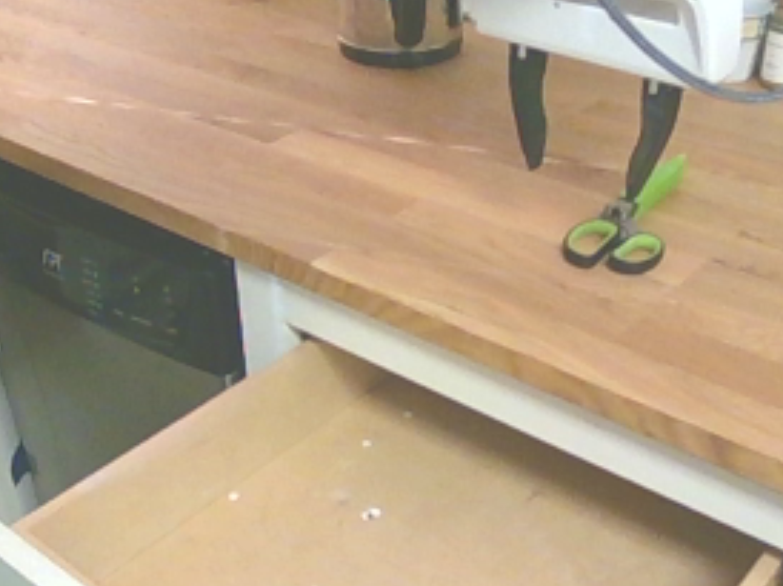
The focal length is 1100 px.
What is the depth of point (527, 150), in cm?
82.0
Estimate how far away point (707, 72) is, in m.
0.683
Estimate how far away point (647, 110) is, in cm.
73.4
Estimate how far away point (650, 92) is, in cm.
72.7
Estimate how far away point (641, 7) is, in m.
0.699
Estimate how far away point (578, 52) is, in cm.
74.3
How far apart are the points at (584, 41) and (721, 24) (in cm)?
9.9
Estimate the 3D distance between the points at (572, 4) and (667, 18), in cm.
6.9
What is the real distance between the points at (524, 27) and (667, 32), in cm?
11.1
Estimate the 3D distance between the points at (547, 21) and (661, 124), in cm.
10.5
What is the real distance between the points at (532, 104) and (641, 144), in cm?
9.1
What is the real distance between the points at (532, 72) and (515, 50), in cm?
2.1
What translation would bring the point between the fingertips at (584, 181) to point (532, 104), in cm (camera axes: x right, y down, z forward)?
-4.0, -5.5, -1.2
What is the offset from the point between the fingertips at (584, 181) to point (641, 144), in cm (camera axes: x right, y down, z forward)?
2.8, -1.8, -6.1
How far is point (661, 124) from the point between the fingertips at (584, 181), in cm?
8.5
